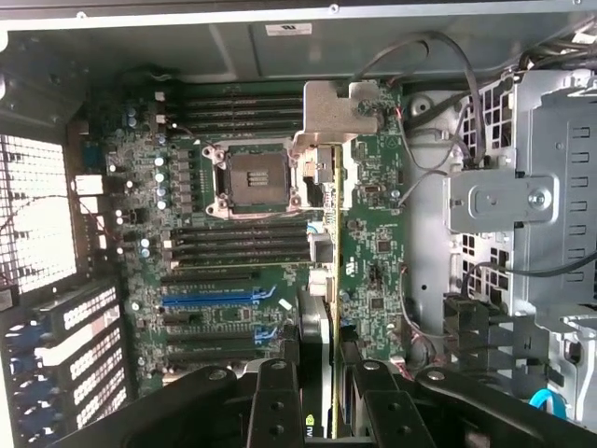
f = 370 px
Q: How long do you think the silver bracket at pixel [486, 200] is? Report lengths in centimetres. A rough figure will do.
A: Around 9 centimetres
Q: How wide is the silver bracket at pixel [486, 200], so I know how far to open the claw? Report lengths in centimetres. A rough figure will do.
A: Around 5 centimetres
